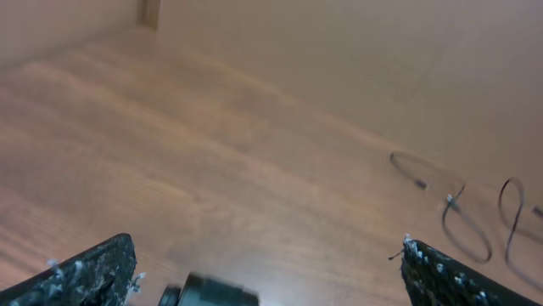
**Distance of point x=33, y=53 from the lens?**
60.0 centimeters

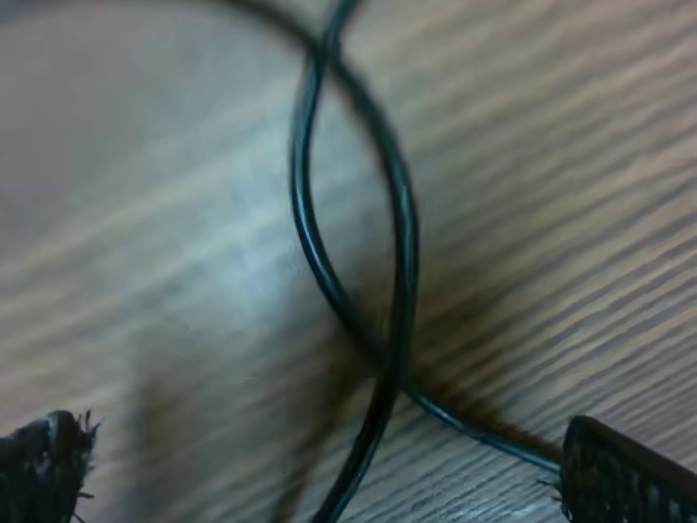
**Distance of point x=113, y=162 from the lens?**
13.1 centimeters

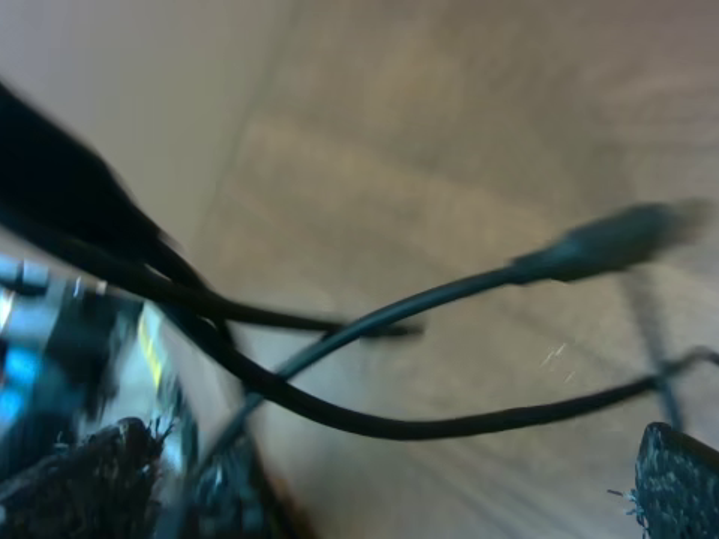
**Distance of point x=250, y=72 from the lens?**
85.0 centimeters

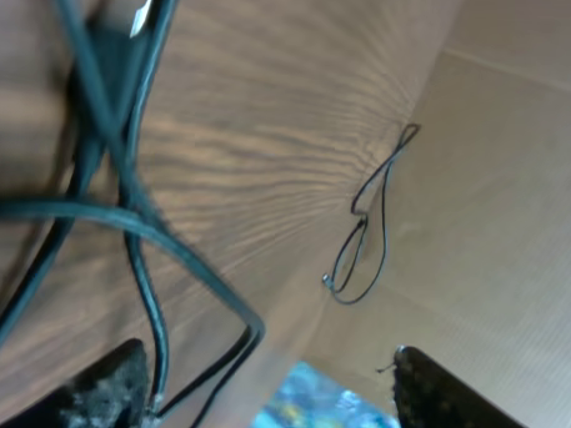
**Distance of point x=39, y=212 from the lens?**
9.7 centimeters

